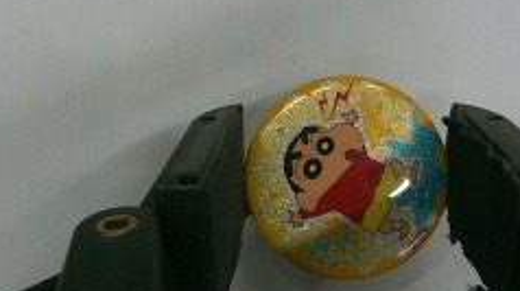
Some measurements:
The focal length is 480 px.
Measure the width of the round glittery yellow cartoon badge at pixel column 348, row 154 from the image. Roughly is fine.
I'd put it at 4 cm.
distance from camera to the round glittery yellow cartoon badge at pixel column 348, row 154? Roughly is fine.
That's 9 cm.
